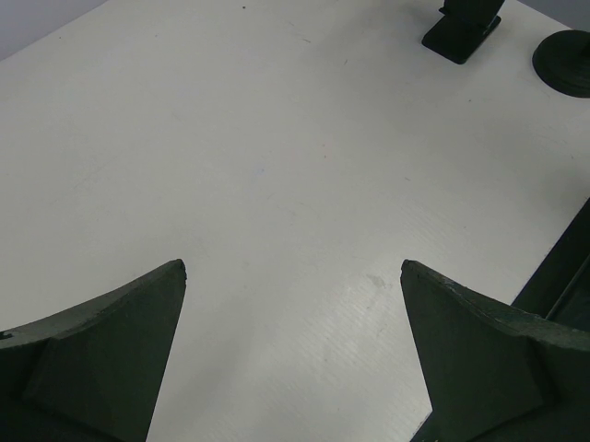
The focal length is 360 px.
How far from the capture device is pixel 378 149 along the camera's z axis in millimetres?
448

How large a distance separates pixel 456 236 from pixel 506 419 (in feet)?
1.17

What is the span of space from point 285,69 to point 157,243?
0.29m

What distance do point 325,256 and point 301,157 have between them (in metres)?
0.13

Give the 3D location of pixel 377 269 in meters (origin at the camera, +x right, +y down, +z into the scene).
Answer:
(0.086, 0.046, 0.389)

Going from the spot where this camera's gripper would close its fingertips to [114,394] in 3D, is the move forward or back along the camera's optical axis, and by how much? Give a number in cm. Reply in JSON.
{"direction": "back", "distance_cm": 5.7}

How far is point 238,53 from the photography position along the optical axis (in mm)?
510

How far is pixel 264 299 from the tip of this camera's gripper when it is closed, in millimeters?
238

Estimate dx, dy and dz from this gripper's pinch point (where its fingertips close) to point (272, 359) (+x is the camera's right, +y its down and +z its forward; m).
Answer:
(-0.023, 0.113, 0.205)

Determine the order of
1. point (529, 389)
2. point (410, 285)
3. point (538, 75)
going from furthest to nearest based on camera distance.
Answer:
point (538, 75), point (410, 285), point (529, 389)

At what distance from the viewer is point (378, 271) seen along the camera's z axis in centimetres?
38.8

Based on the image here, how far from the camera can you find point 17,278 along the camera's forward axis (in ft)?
1.27

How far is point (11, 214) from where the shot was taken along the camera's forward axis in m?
0.41

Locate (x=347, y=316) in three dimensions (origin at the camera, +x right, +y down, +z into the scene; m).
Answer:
(0.051, 0.092, 0.370)

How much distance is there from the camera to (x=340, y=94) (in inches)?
18.95

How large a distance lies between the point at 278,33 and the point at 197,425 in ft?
1.67

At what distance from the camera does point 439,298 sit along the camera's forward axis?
110mm

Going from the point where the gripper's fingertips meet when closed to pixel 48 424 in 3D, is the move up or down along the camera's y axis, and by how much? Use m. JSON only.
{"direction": "down", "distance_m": 0.022}

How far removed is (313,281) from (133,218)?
0.22 metres

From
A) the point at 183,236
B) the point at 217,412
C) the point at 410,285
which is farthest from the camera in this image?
the point at 183,236

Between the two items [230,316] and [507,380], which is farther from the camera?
[230,316]

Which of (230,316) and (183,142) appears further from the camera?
(183,142)

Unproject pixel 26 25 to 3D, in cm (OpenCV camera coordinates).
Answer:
(-37.5, -27.9, 49.7)

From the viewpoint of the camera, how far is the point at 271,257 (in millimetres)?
395

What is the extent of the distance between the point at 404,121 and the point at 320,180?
0.461 feet

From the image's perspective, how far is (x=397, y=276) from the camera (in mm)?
386

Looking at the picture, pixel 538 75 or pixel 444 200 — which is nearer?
pixel 444 200
